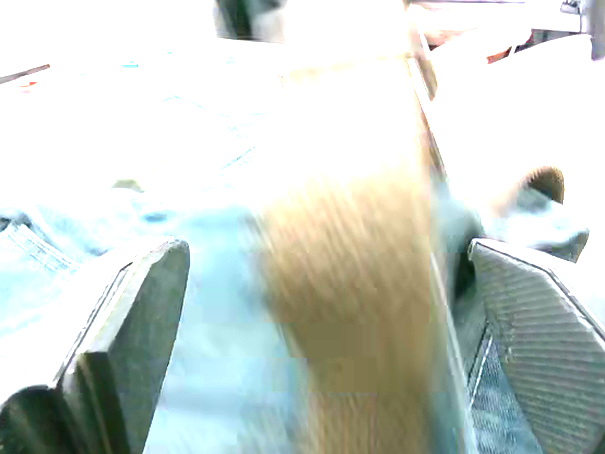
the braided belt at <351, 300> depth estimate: 10 cm
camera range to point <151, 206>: 30 cm
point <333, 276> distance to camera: 10 cm
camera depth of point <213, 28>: 93 cm
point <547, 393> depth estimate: 7 cm
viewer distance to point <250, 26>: 87 cm
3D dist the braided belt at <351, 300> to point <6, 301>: 22 cm
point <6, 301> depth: 24 cm
